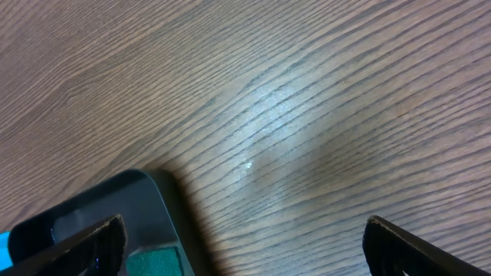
How far does the TCP still need to travel forward to reach the level of the green sponge at [153, 262] (centimetres)?
9.9 centimeters
right of the claw: the green sponge at [153, 262]? Write 1 for yes and 0 for no.
0
